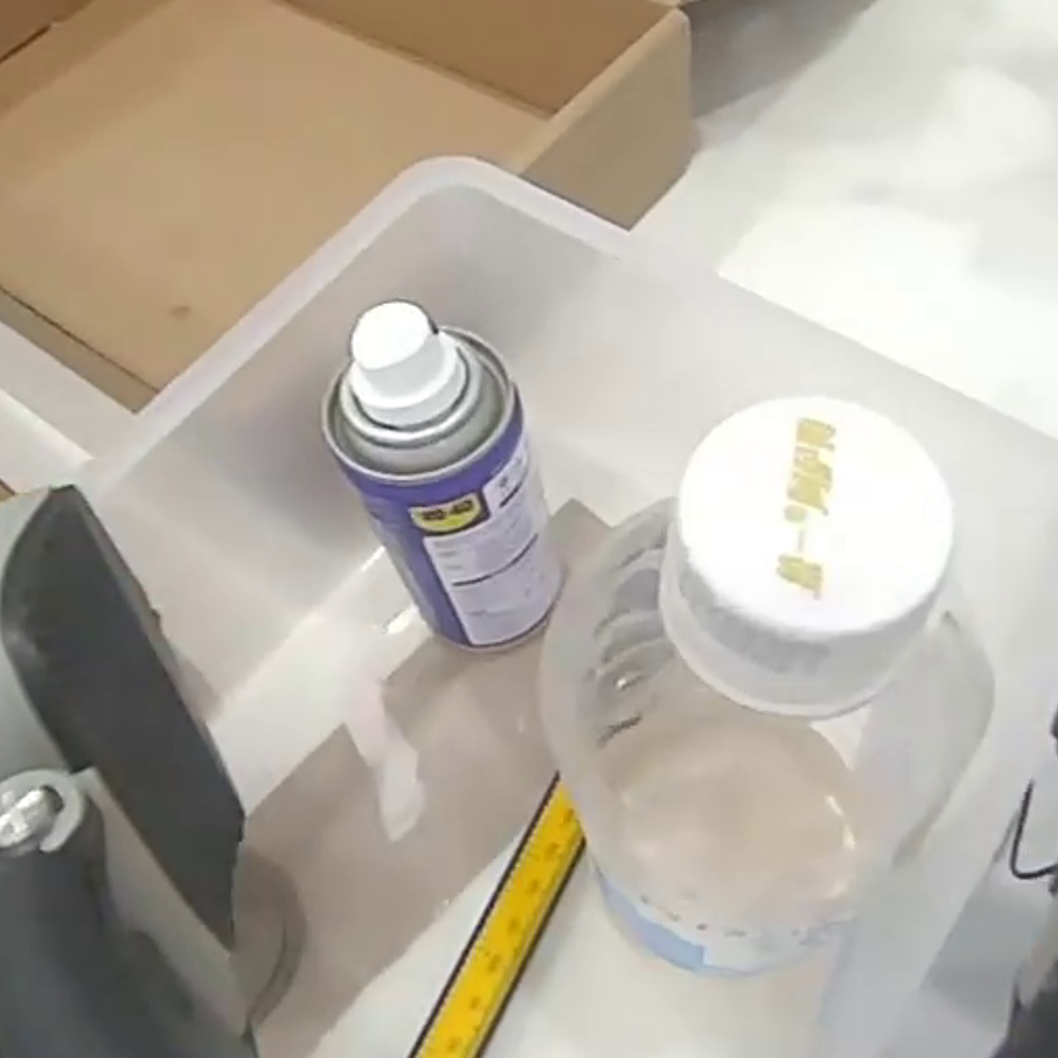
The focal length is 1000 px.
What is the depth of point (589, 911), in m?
0.254
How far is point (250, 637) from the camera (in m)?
0.279
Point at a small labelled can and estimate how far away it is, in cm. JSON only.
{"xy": [422, 410], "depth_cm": 20.4}
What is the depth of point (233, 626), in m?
0.269
